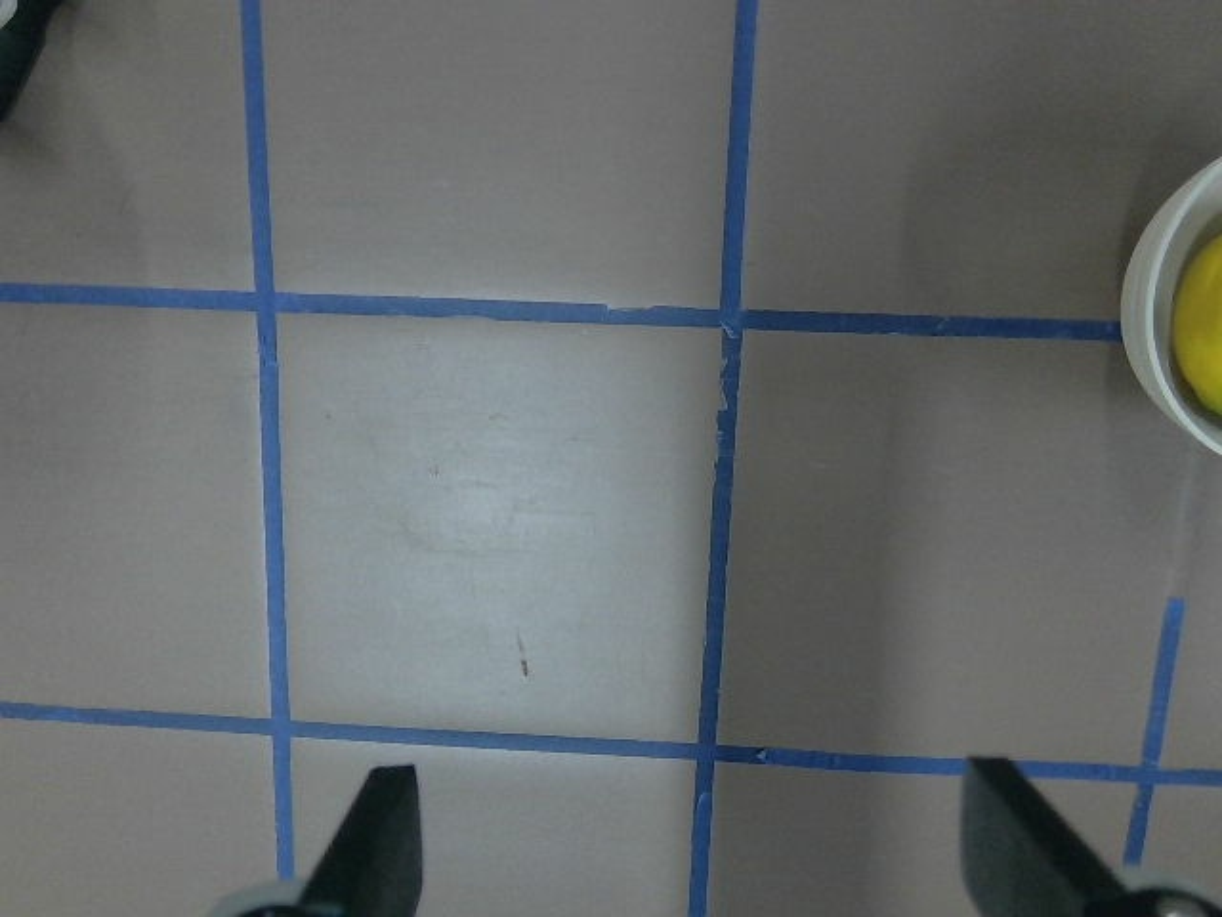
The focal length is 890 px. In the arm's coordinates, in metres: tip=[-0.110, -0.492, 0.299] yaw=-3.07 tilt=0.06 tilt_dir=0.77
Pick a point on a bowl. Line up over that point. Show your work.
Bowl: at (1186, 220)
Going straight down, the gripper lands at: (669, 482)
Error right in the image: about 0.234 m
Error up in the image: about 0.123 m
Image right, in the arm's axes = (cos(yaw), sin(yaw)) = (cos(-3.07), sin(-3.07)) = (-0.997, -0.072)
Image up, in the arm's axes = (-sin(yaw), cos(yaw)) = (0.072, -0.997)
Move = error right * image right + error up * image up = 0.234 * (-0.997, -0.072) + 0.123 * (0.072, -0.997) = (-0.224, -0.139) m
New position = tip + move = (-0.110, -0.492) + (-0.224, -0.139) = (-0.334, -0.631) m
Length of the move = sqrt((-0.224)^2 + (-0.139)^2) = 0.264 m
Already lined up (within 0.02 m)? 0.264 >= 0.02, so no
